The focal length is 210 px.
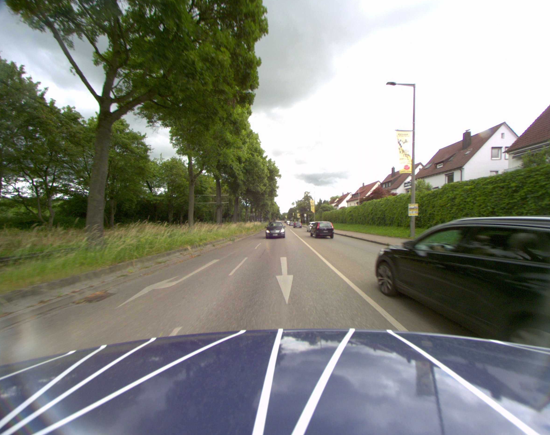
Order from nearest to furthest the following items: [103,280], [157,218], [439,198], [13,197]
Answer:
[103,280]
[439,198]
[13,197]
[157,218]

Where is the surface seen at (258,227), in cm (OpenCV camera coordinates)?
(-275, 175, 3626)

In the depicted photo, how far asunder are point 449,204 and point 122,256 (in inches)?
707

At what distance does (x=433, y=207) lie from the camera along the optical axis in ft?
50.5

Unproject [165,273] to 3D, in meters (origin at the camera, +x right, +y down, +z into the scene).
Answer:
(-3.83, 1.95, 7.50)

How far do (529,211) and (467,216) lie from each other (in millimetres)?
3297

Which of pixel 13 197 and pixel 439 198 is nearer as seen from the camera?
pixel 439 198

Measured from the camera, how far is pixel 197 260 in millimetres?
9733

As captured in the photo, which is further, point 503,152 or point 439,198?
point 503,152

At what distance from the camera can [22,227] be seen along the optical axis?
1831 centimetres

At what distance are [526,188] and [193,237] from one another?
54.1ft

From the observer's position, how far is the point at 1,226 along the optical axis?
16.4 meters

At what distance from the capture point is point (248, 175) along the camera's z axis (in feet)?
73.1

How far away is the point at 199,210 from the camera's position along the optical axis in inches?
2125

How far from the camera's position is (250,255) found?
10.4 metres

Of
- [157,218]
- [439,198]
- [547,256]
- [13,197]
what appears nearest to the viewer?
[547,256]

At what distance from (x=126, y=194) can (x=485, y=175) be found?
145 ft

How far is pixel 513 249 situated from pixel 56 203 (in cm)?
3178

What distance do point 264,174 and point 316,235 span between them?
906 centimetres

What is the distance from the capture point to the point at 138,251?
7.77 meters

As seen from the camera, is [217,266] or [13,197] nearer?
[217,266]

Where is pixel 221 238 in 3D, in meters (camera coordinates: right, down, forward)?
(-4.08, 1.65, 16.34)

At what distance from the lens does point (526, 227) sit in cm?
913
